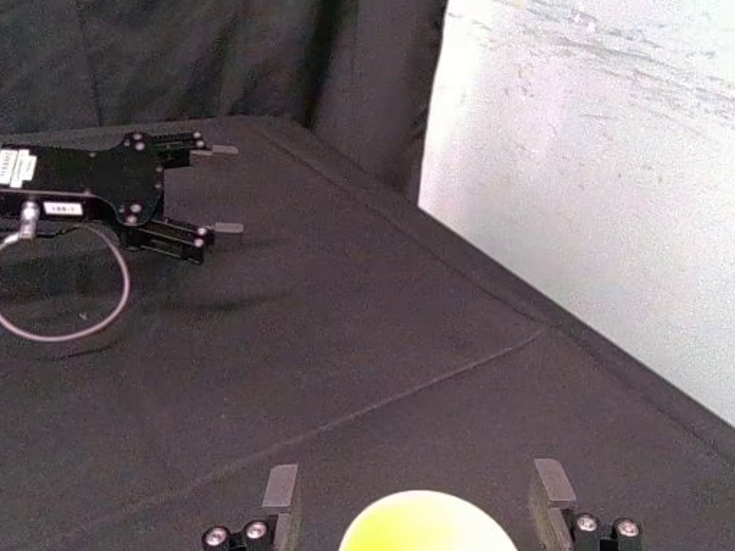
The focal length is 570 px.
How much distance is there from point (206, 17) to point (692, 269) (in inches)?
26.46

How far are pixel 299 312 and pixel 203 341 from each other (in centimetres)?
7.9

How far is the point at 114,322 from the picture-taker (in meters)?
0.420

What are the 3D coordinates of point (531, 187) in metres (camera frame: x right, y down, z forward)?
(0.242, -0.129, 0.839)

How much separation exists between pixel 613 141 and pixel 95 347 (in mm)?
625

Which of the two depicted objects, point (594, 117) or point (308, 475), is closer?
point (308, 475)

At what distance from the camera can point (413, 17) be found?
812 millimetres

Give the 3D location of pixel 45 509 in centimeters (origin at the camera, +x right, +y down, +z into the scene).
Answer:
(-16.6, 12.1, 28.7)

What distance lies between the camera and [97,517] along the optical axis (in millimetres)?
286

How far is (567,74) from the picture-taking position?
749 millimetres

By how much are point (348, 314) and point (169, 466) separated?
7.37 inches

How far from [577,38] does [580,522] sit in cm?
71.6

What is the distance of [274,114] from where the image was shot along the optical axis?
860mm

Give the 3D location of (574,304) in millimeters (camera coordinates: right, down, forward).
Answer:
(299, 42, 809)

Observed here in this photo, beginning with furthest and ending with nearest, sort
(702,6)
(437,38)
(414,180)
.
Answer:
(414,180)
(437,38)
(702,6)

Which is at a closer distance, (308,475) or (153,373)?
(308,475)

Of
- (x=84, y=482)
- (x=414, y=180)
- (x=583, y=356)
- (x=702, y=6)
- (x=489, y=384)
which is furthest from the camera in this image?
(x=414, y=180)

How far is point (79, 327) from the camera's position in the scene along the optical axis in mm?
412

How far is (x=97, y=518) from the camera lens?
0.935 feet

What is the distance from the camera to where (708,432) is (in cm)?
37.5

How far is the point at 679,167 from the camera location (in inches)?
25.20

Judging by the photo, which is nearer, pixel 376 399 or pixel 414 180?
pixel 376 399

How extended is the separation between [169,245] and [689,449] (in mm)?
364
